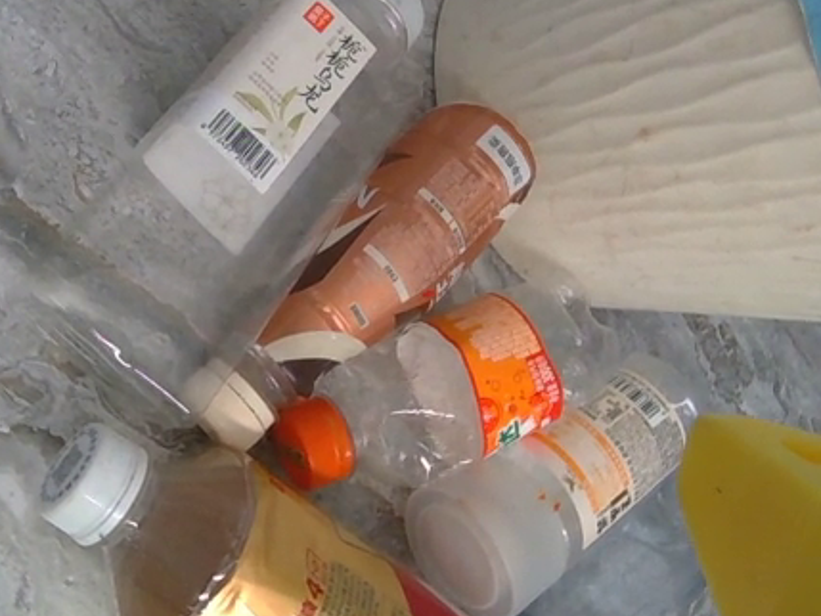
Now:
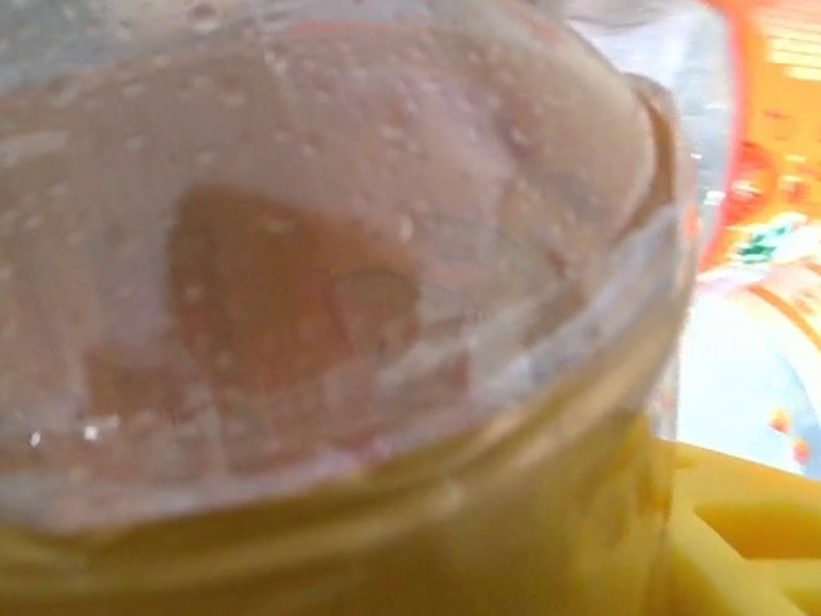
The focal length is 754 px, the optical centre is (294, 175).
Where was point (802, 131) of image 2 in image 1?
[506, 382]
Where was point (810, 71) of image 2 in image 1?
[503, 354]
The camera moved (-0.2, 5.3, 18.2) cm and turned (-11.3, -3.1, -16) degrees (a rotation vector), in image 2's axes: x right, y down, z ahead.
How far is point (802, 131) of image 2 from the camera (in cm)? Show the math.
In image 1: (506, 382)
Lens distortion: small
With the camera's turn undone = (506, 382) rotated by (11.3, 3.1, 16) degrees = (497, 286)
Shift in x = 497 - 802 = -305 px
Pixels from centre = 497 - 294 = 203 px
Depth = (focal length × move right - pixels from centre × move ahead) / shift = (754 × (-0.2) - 203 × 18.2) / (-305) = (-150.8 - 3694.6) / (-305) = -3845.4 / (-305) = 12.6 cm
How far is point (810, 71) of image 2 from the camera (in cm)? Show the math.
In image 1: (503, 354)
Lens distortion: small
With the camera's turn undone = (503, 354) rotated by (11.3, 3.1, 16) degrees = (503, 260)
Shift in x = 503 - 810 = -307 px
Pixels from centre = 503 - 294 = 209 px
Depth = (focal length × move right - pixels from centre × move ahead) / shift = (754 × (-0.2) - 209 × 18.2) / (-307) = (-150.8 - 3803.8) / (-307) = -3954.6 / (-307) = 12.9 cm
